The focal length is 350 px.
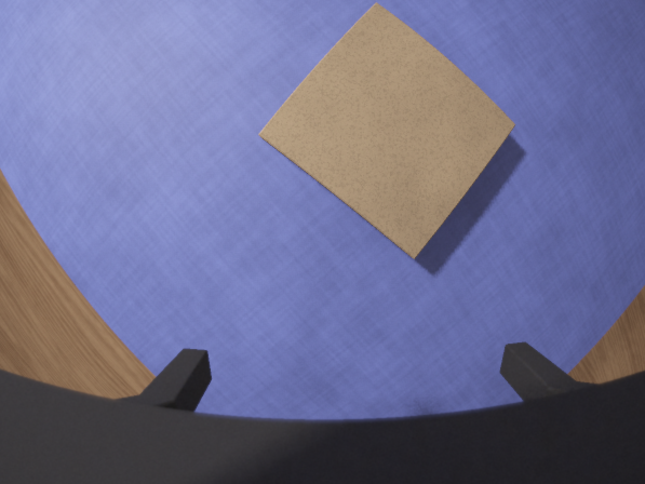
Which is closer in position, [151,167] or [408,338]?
[151,167]

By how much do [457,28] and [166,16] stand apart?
20.4 cm

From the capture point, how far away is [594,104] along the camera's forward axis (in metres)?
0.212

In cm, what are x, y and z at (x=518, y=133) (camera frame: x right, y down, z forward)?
(14.0, -7.8, 21.5)

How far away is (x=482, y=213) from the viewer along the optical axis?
0.735ft

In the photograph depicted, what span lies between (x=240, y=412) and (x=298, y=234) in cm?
14.6

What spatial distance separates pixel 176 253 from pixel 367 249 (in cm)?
12.8

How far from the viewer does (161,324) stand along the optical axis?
230 mm

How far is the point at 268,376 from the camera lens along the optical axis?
23.9cm

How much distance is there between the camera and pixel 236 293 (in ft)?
0.747

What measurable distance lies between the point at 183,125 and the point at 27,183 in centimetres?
14.8

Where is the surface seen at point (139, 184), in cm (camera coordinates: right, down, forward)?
(-12.4, -3.9, 21.3)

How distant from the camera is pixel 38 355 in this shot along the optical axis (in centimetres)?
98.6

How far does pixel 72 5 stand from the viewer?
18.5 centimetres

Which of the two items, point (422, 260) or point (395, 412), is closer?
point (422, 260)

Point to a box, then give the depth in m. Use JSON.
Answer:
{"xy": [390, 129], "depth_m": 0.186}

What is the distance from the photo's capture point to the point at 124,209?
215 mm
